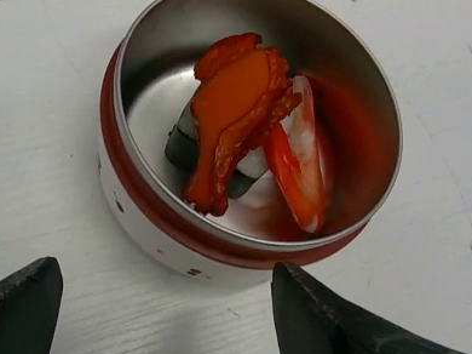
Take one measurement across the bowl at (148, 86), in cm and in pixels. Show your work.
Actual size ≈ 11.2 cm
Opposite edges: (101, 132), (401, 132)
Size in the image = 401 − 101 = 300 px
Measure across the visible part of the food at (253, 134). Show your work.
Actual size ≈ 5.9 cm
Opposite edges: (243, 192), (270, 47)
Size in the image = √((270 − 243)² + (192 − 47)²) = 147 px
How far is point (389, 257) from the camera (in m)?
0.226
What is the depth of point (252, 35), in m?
0.177
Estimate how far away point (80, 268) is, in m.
0.191
